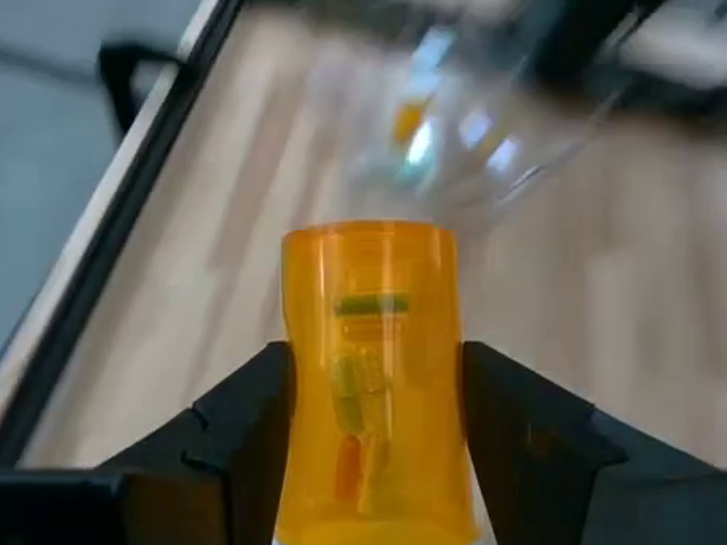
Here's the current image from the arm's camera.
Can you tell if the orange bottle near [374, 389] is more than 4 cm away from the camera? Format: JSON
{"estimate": true}
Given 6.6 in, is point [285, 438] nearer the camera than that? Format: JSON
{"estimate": true}
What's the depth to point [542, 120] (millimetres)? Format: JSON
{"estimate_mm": 546}
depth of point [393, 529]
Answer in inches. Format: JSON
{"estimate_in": 3.6}
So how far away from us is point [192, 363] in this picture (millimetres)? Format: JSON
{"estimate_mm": 373}
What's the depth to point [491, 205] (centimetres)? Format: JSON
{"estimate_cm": 48.7}
